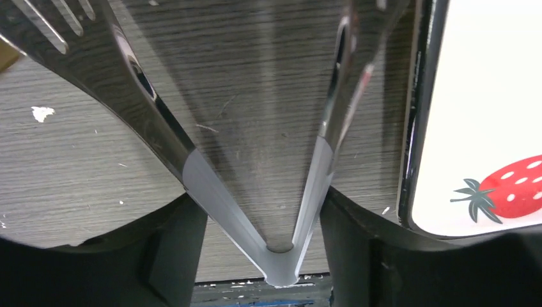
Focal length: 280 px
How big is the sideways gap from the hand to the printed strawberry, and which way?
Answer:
right 13.9 cm
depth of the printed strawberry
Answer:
15.7 cm
